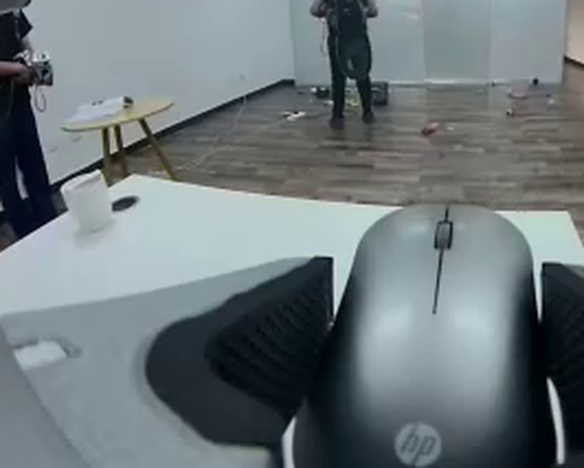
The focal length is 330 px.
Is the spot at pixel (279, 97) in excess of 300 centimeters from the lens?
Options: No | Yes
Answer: Yes
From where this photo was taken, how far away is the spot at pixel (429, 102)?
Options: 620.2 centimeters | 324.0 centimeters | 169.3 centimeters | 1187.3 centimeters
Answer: 324.0 centimeters
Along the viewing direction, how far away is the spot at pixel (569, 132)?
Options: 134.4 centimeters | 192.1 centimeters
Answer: 192.1 centimeters
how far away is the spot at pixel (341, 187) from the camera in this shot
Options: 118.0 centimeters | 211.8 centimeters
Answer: 211.8 centimeters
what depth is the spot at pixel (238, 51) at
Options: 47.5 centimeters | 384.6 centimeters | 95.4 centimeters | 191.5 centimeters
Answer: 384.6 centimeters
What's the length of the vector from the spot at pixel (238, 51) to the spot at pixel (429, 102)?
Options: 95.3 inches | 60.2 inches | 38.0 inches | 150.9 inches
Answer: 95.3 inches
